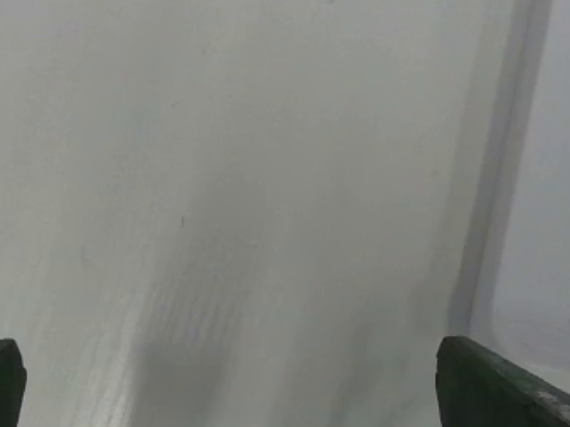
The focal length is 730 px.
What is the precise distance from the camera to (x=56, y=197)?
222 mm

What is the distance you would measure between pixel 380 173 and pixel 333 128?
20 mm

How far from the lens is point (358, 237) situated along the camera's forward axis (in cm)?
21.8

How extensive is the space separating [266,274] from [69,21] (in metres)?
0.104

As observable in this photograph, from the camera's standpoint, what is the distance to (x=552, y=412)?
0.335 feet

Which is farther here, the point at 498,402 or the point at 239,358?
the point at 239,358

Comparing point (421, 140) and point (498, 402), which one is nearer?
point (498, 402)

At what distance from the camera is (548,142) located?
20.4 cm

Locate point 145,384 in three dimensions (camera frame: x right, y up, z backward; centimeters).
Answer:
(-4.2, -5.1, -21.0)

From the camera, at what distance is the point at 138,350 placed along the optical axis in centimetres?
21.2

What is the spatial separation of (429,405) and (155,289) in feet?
0.285

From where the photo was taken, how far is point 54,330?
213 millimetres

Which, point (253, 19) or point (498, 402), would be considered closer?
point (498, 402)

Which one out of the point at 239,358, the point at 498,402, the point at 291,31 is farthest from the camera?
the point at 291,31

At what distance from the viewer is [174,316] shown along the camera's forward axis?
0.214 meters

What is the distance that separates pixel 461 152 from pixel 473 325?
0.053 meters

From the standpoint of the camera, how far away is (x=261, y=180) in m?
0.222

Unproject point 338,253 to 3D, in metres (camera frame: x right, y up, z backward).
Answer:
(0.015, -0.012, -0.217)

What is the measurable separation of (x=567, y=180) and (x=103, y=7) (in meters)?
0.150

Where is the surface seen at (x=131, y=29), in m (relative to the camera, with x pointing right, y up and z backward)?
(-0.049, 0.058, -0.233)

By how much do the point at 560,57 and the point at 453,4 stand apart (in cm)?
4.1

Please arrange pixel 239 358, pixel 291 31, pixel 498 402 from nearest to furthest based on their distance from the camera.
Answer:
1. pixel 498 402
2. pixel 239 358
3. pixel 291 31

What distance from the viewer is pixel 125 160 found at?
0.224 m
